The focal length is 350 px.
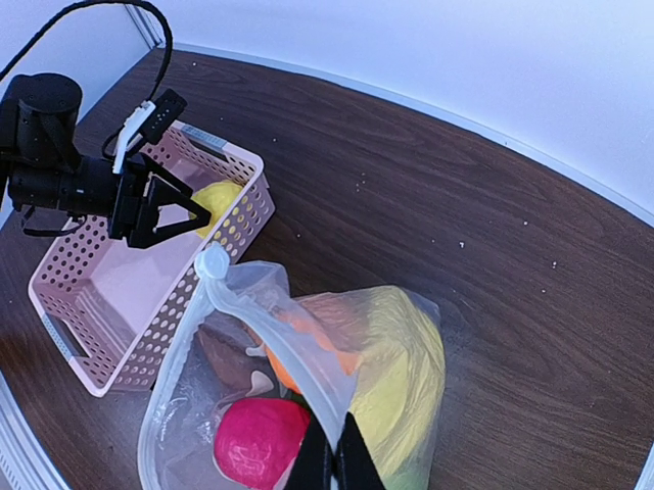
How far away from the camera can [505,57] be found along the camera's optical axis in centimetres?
32.5

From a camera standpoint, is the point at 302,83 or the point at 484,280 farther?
the point at 302,83

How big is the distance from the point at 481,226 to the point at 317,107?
0.280 meters

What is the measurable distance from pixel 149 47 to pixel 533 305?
3.108 feet

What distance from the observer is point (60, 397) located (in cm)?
34.1

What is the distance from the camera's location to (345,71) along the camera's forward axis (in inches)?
19.31

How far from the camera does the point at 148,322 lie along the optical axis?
28.3 cm

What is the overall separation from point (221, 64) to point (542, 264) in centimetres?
60.6

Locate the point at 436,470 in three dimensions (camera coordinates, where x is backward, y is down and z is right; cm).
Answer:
(-26.9, 21.5, 9.9)

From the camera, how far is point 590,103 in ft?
0.979

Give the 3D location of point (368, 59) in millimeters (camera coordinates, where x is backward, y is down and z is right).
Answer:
(-448, -263, 52)

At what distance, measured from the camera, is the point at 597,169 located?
0.361 m

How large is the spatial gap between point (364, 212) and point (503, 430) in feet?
0.911

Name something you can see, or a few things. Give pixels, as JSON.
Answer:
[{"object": "zipper strip", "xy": [254, 317]}, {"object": "red ball", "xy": [261, 439]}, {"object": "banana", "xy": [399, 369]}]

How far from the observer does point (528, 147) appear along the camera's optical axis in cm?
40.0

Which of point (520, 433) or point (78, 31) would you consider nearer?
point (520, 433)

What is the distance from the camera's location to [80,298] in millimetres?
385

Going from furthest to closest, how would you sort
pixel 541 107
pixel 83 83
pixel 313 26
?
pixel 83 83 → pixel 313 26 → pixel 541 107
